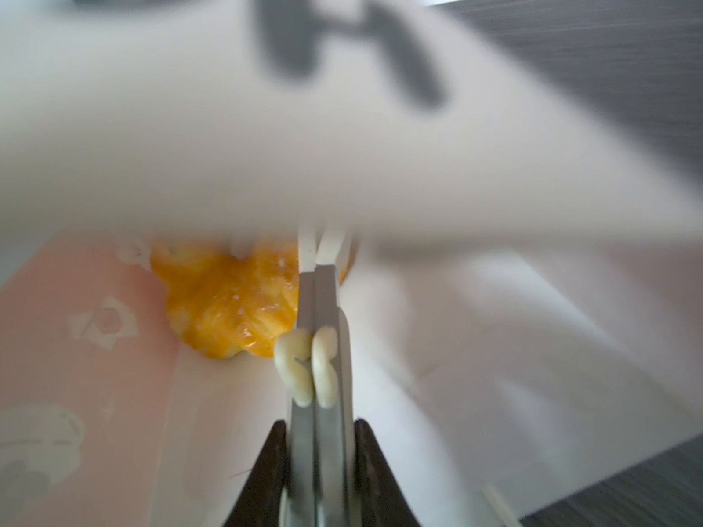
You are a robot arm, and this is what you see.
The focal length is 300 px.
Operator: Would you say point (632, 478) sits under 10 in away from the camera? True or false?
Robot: true
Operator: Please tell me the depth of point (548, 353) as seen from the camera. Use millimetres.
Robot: ~136 mm
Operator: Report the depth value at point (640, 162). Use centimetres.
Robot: ~15.5 cm
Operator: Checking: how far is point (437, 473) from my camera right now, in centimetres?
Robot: ~13.3 cm
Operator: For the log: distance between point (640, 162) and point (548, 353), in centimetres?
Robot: ~9.7 cm
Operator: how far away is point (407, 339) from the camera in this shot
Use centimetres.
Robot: ~16.3 cm
